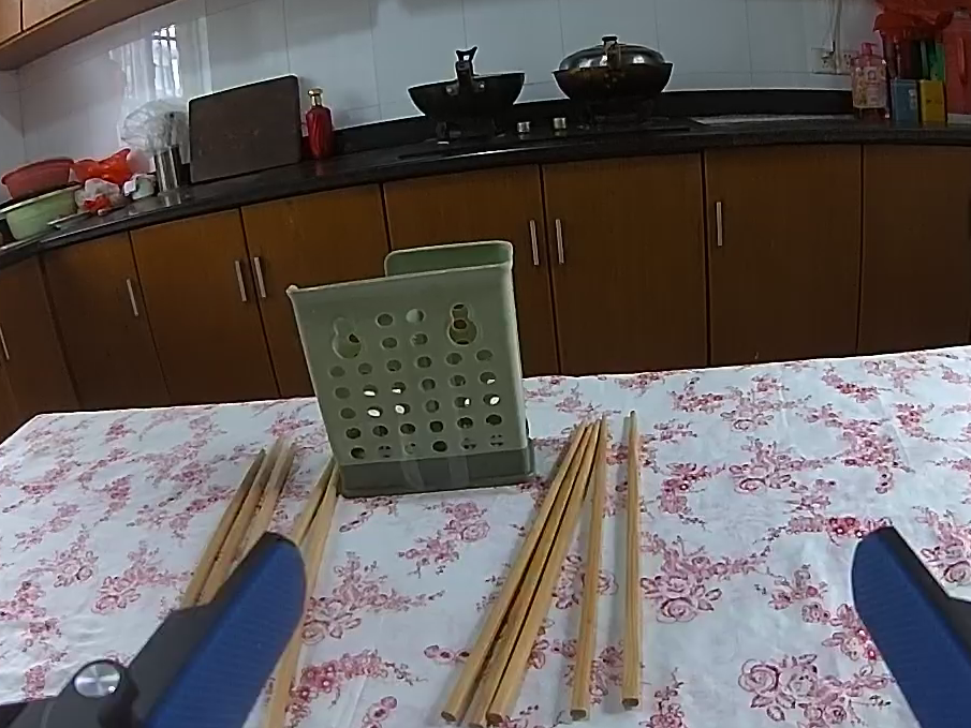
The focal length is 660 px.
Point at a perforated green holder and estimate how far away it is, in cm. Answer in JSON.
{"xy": [414, 351], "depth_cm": 37.7}
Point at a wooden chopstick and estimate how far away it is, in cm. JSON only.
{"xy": [474, 660], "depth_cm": 26.8}
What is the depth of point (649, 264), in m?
1.57
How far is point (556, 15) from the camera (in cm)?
186.1
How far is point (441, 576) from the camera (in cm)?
33.2
